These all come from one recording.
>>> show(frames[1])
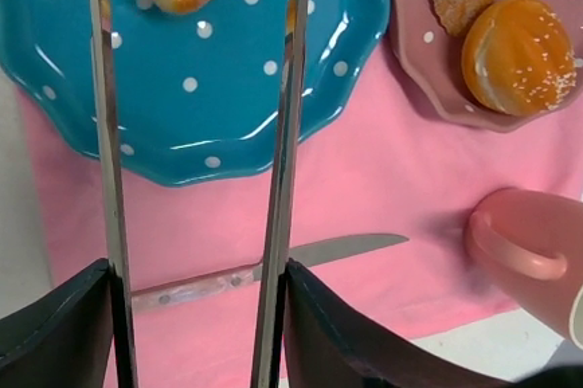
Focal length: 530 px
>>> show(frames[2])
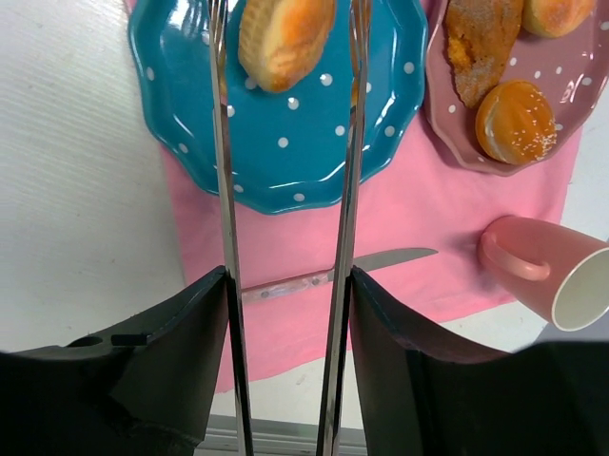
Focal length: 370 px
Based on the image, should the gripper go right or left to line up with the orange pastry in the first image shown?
right
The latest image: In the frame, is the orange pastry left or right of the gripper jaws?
right
